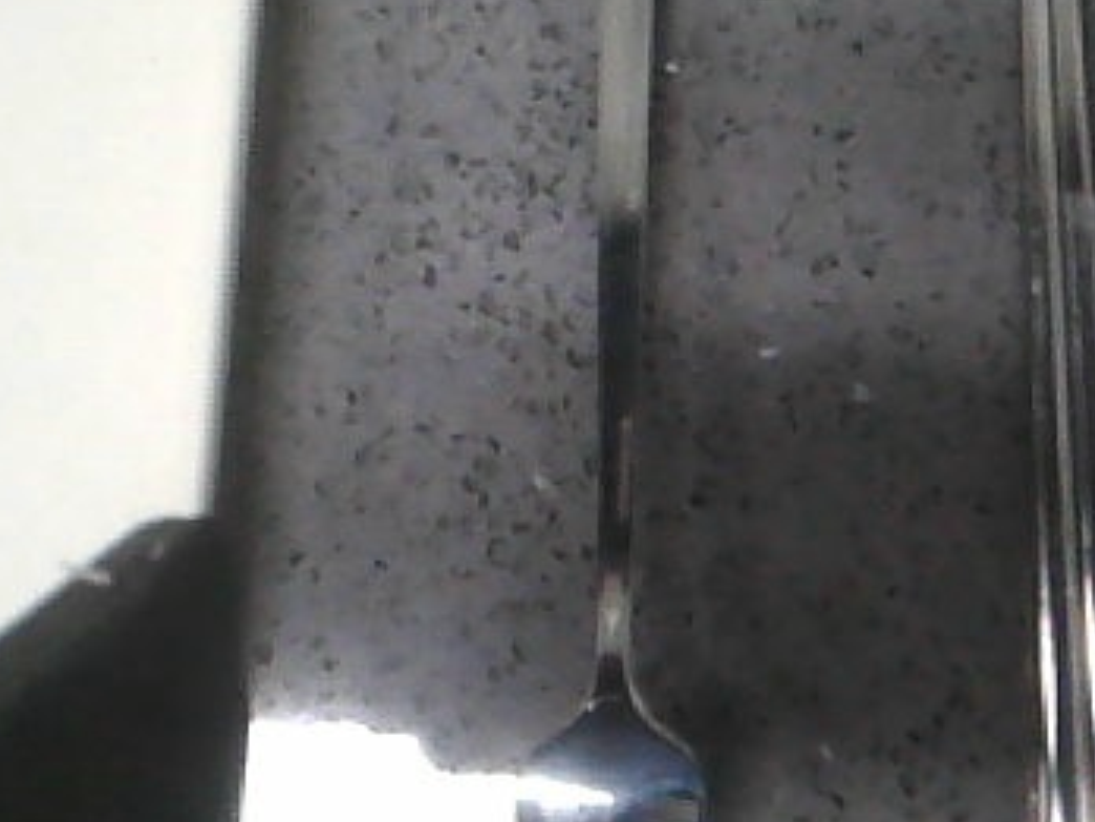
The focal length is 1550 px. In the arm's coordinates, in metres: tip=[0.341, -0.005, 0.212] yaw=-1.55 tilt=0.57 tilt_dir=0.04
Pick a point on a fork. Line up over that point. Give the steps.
Fork: pixel (608, 798)
Going straight down, the gripper lands at: (754, 576)
Gap right in the picture ≈ -0.019 m
Gap up in the picture ≈ -0.027 m
Picture right, in the arm's axes = (cos(yaw), sin(yaw)) = (cos(-1.55), sin(-1.55)) = (0.021, -1.000)
Picture up, in the arm's axes = (-sin(yaw), cos(yaw)) = (1.000, 0.021)
Move = gap right * picture right + gap up * picture up = -0.019 * (0.021, -1.000) + (-0.027) * (1.000, 0.021) = (-0.027, 0.018) m
New position = tip + move = (0.341, -0.005) + (-0.027, 0.018) = (0.314, 0.013) m
Length of the move = sqrt((-0.027)^2 + 0.018^2) = 0.032 m
Already lined up (within 0.02 m)? 0.032 >= 0.02, so no
